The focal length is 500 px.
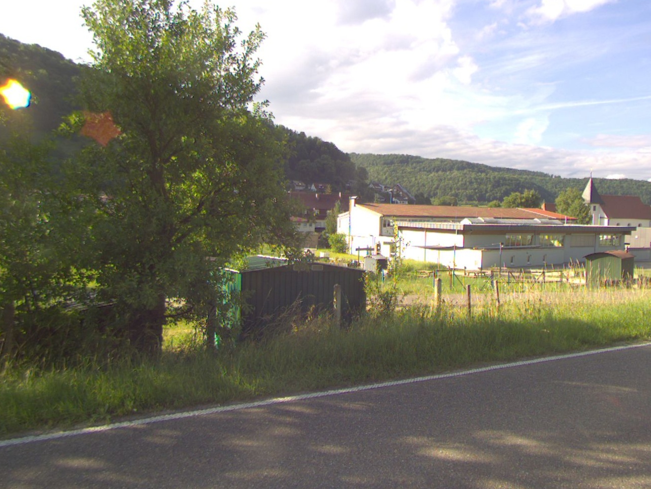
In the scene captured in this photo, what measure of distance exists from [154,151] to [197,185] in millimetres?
1302

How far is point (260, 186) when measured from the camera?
6464 mm

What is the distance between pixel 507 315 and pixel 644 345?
1896 millimetres

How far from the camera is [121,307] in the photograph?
6.04 m

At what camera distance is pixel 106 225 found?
561 cm

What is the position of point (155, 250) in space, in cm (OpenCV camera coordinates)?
(-224, 8, 656)

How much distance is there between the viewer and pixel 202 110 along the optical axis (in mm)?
6172

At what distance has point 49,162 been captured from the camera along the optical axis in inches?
269

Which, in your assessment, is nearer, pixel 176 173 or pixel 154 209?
pixel 154 209

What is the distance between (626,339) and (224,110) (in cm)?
682

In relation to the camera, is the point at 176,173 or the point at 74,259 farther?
the point at 176,173

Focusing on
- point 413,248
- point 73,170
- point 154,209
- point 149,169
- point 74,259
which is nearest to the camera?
point 74,259

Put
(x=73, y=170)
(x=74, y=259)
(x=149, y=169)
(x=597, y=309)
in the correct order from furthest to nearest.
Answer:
(x=597, y=309), (x=149, y=169), (x=73, y=170), (x=74, y=259)

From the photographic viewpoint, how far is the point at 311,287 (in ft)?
29.8

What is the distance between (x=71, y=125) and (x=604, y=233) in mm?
76480

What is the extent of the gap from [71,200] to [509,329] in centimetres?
612

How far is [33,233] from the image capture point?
18.1 ft

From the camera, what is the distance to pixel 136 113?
6326mm

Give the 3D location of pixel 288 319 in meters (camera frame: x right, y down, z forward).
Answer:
(-0.55, 1.06, 7.30)

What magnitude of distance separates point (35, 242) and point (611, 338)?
7.87 m

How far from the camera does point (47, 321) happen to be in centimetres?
631

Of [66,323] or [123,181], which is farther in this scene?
[66,323]

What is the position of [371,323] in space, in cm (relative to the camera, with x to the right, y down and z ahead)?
(74, 122, 802)
